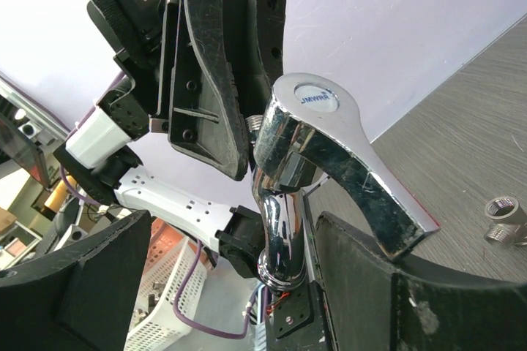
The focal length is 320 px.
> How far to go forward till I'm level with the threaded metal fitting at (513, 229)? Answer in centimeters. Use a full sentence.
Projected onto the approach axis, the distance from the fingertips to the threaded metal fitting at (513, 229) comes to 5.9 cm.
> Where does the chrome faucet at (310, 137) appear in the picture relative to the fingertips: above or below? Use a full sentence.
The chrome faucet at (310, 137) appears above the fingertips in the picture.
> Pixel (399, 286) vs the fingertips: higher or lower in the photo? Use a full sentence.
In the photo, pixel (399, 286) appears lower than the fingertips.
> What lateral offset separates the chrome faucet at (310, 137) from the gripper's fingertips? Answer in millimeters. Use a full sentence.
I need to move sideways to line up with the chrome faucet at (310, 137), and the move is 24 mm right.
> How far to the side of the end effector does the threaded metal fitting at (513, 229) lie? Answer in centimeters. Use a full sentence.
The off-center distance of the threaded metal fitting at (513, 229) from the gripper centerline is 24.6 cm right.
